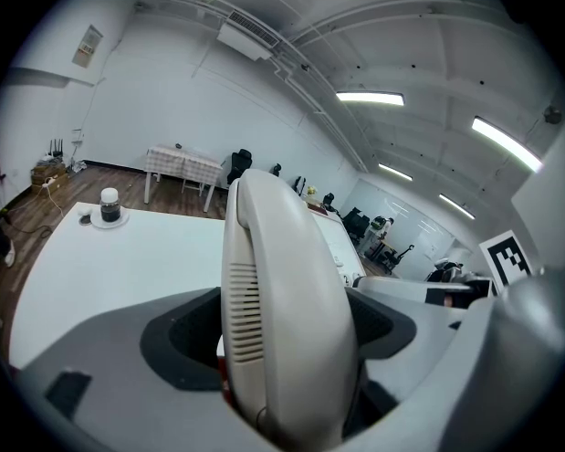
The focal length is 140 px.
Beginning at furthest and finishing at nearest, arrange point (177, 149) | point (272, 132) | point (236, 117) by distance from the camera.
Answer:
point (272, 132) → point (236, 117) → point (177, 149)

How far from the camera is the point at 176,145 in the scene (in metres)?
1.637

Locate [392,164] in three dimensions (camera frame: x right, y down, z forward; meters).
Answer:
(4.357, -2.406, 4.262)

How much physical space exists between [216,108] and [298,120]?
1923 mm

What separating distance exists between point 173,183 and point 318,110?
3420 mm

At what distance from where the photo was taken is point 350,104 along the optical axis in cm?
264.5

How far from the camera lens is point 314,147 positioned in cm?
355.0

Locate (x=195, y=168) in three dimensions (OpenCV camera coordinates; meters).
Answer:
(-1.119, -0.735, 1.527)

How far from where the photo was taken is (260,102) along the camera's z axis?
223.5 cm

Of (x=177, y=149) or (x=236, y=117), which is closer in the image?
(x=177, y=149)

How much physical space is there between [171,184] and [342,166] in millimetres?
5183

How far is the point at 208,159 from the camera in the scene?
1858mm

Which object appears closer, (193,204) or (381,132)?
(193,204)

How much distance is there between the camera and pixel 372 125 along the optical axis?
306.1 cm

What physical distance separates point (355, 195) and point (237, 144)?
492.9 cm

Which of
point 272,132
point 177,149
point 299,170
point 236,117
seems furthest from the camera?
point 299,170

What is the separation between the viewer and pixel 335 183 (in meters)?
4.904

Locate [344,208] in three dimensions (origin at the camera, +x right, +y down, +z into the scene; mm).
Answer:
(2678, -746, 5594)

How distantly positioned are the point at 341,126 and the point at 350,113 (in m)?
1.091

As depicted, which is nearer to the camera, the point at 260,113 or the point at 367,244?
the point at 260,113

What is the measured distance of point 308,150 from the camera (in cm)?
350.9

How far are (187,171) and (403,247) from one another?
609.2 centimetres

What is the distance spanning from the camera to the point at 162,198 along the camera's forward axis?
65.34 inches
